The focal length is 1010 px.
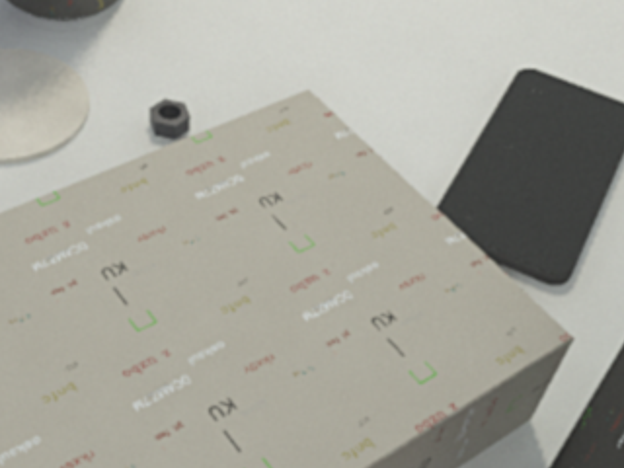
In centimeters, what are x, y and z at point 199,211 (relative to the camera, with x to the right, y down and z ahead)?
(-4.6, -0.9, 41.6)

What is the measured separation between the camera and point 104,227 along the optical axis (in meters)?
0.40

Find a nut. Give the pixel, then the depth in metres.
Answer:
[170,119], 0.526 metres

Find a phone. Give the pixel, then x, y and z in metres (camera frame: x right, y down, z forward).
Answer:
[539, 174], at (0.119, -0.031, 0.535)

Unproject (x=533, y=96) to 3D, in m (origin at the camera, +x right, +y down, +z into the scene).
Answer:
(0.125, -0.077, 0.579)

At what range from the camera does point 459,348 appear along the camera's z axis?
38.4 cm

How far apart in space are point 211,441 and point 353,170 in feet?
0.49

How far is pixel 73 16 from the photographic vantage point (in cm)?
58.0

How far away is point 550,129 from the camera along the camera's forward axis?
56.1 centimetres

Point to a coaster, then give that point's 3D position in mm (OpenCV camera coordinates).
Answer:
(2, 106), at (-162, -67, 527)

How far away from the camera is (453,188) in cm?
52.0

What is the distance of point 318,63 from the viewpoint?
59.0cm

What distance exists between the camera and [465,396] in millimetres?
369

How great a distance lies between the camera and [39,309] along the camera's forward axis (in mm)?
372

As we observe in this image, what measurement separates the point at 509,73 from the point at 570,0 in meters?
0.10
